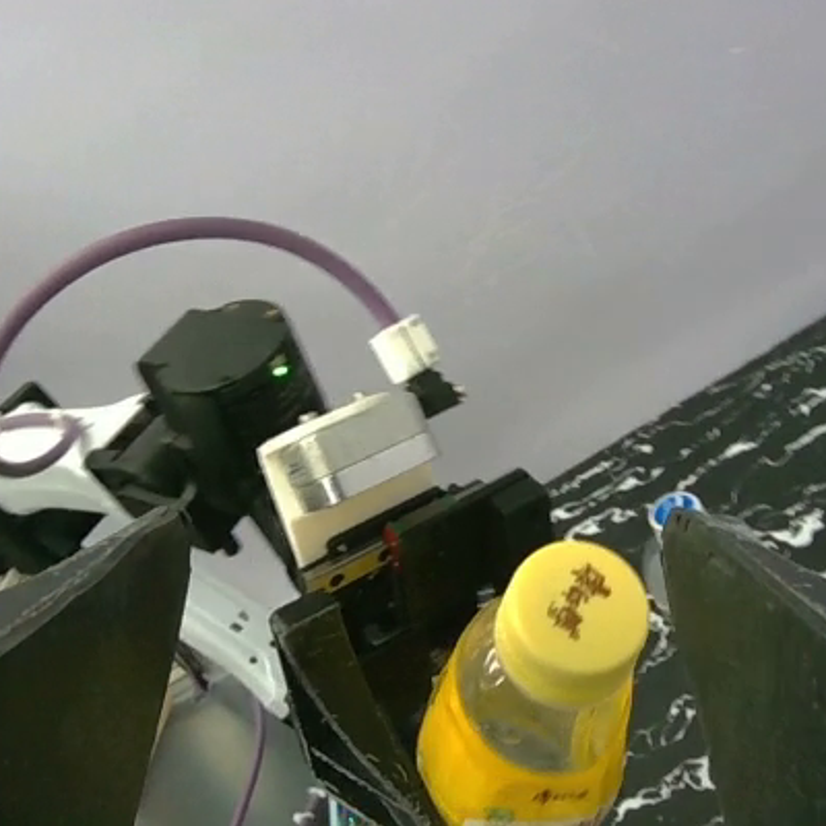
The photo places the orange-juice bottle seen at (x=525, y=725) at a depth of 184 mm.
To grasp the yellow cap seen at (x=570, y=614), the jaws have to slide right.
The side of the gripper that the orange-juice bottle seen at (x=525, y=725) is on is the right.
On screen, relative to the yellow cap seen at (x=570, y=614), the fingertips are higher.
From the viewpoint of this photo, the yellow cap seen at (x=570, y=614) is 162 mm away.
